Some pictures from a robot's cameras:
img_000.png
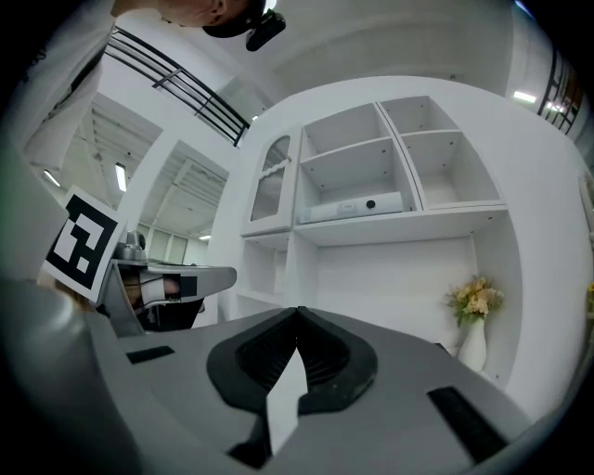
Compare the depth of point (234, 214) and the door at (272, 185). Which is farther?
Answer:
point (234, 214)
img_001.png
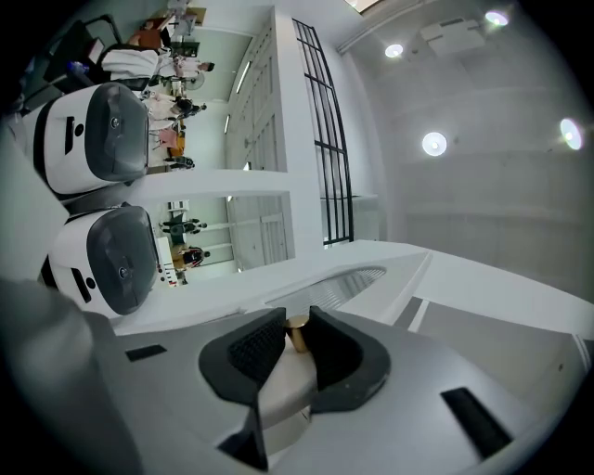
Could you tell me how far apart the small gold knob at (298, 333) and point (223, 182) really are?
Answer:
roughly 54.3 inches
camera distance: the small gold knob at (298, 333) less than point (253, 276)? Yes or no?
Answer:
yes
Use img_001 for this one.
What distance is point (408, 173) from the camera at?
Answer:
roughly 115.6 inches
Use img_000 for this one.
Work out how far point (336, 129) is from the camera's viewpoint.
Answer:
roughly 26.1 inches
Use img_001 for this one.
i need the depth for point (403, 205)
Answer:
roughly 132.3 inches
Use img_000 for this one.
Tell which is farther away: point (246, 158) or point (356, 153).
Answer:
point (246, 158)
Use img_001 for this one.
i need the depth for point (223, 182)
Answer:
roughly 45.0 inches
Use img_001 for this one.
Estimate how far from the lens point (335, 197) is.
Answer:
roughly 88.6 inches
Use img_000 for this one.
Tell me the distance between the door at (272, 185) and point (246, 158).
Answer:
roughly 50.9 inches
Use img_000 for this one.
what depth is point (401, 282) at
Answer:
roughly 17.8 inches
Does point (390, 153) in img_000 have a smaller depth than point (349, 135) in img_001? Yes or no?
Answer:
yes
